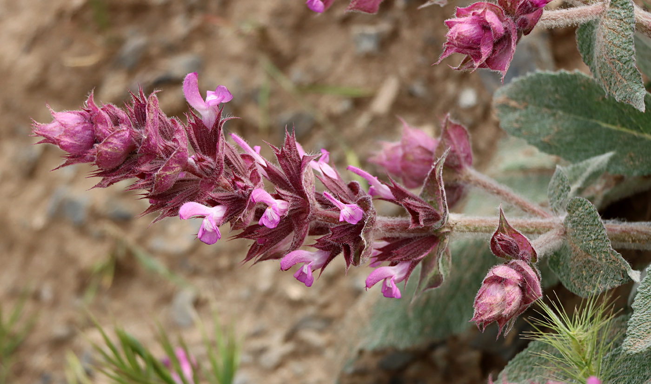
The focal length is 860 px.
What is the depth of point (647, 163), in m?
0.285
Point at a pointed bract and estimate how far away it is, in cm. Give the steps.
Location: (511, 242)
Edge pixels: (496, 229), (534, 262)
Size in the image = sqrt((534 - 496)**2 + (262 - 229)**2) = 50 px
Real size ~ 1.4 cm
Depth = focal length * real size / size in the image = 860 * 1.4 / 50 = 24.1 cm
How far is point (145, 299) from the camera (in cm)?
45.5
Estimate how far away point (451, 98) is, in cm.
43.0
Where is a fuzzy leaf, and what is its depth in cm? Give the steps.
Location: (426, 306)
Edge pixels: (355, 347), (494, 263)
Size in the image = sqrt((494 - 355)**2 + (347 - 263)**2) = 162 px
Real size ~ 6.0 cm
Depth = focal length * real size / size in the image = 860 * 6.0 / 162 = 31.9 cm
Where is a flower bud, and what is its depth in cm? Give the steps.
Location: (506, 294)
Edge pixels: (477, 326), (532, 268)
Size in the image = sqrt((532 - 477)**2 + (326 - 268)**2) = 80 px
Real size ~ 2.1 cm
Depth = focal length * real size / size in the image = 860 * 2.1 / 80 = 22.6 cm
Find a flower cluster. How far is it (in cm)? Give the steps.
Location: (242, 190)
Edge pixels: (36, 125), (443, 235)
Size in the image = sqrt((443 - 36)**2 + (235 - 125)**2) = 422 px
Real size ~ 11.2 cm
Depth = focal length * real size / size in the image = 860 * 11.2 / 422 = 22.8 cm
